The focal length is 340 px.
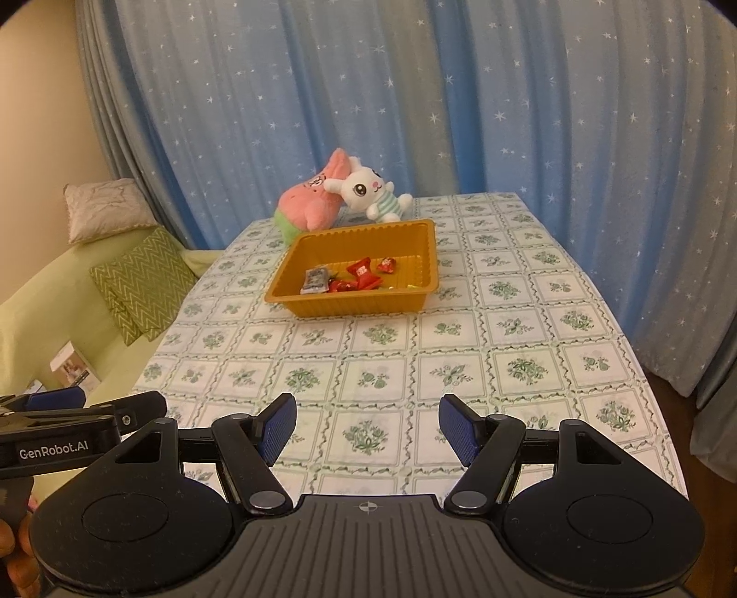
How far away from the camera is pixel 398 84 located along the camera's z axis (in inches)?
31.14

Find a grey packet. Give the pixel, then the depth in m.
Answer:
(314,280), 0.562 m

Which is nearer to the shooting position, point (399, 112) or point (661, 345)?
point (399, 112)

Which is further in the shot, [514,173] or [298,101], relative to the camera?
[298,101]

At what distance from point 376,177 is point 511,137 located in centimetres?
41.3

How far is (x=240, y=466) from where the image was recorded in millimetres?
67

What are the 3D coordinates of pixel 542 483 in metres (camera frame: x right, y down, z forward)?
(0.035, 0.033, 0.057)

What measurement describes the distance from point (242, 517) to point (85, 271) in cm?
153.1

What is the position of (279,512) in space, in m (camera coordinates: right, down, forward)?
(-0.016, 0.035, 0.054)

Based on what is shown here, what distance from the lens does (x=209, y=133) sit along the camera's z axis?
1.084 meters

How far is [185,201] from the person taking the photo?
1.375 m

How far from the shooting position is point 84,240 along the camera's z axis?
103.9 centimetres

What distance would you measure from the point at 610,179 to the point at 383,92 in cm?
68.3

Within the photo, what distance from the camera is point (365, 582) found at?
39mm

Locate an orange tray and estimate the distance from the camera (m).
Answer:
(349,308), 0.536 m

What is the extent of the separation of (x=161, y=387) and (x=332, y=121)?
0.869 m

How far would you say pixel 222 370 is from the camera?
1.655ft

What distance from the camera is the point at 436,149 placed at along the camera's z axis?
81.8cm

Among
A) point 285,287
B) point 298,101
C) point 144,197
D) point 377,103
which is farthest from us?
point 144,197
